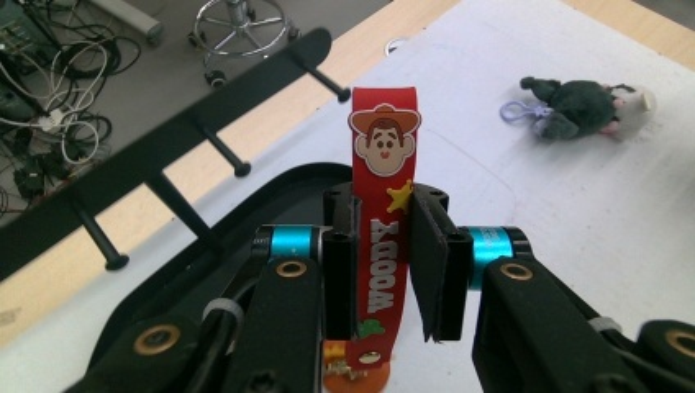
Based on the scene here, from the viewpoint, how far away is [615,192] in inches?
15.06

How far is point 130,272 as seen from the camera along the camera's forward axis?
1.070 ft

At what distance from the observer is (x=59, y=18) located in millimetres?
1340

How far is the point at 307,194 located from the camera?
0.365 m

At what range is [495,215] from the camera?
0.365 m

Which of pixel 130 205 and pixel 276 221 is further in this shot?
pixel 130 205

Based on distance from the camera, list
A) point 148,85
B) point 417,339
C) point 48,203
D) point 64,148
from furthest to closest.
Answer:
point 148,85
point 64,148
point 417,339
point 48,203

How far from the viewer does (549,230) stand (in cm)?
35.9

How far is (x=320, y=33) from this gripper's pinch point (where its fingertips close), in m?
0.135

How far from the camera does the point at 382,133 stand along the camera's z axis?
0.081 m

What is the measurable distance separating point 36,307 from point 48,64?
4.290ft

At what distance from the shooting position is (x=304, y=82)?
0.463 m

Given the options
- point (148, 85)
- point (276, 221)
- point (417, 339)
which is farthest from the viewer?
point (148, 85)

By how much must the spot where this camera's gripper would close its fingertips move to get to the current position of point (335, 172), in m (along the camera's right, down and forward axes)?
(-0.022, -0.030, 0.250)

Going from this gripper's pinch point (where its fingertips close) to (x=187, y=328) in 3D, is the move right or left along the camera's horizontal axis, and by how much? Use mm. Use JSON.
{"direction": "left", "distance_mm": 37}

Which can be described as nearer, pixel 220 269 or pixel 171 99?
pixel 220 269

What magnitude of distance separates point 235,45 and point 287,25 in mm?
205

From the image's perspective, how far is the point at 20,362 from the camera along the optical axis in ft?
0.949

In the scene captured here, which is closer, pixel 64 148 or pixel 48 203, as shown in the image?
pixel 48 203

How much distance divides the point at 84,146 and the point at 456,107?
3.762ft

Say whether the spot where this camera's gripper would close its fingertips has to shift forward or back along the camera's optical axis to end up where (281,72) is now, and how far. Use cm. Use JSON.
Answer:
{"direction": "forward", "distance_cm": 8.7}

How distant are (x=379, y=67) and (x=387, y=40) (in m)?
0.078

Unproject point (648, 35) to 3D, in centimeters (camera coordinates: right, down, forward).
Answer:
(44.7, -23.7, 52.2)

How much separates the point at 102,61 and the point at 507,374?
1577 mm

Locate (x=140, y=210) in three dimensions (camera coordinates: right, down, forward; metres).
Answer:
(-0.216, 0.016, 0.370)

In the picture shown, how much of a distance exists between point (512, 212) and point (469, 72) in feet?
0.651

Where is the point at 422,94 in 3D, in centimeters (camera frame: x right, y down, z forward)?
(9.4, -12.5, 43.7)
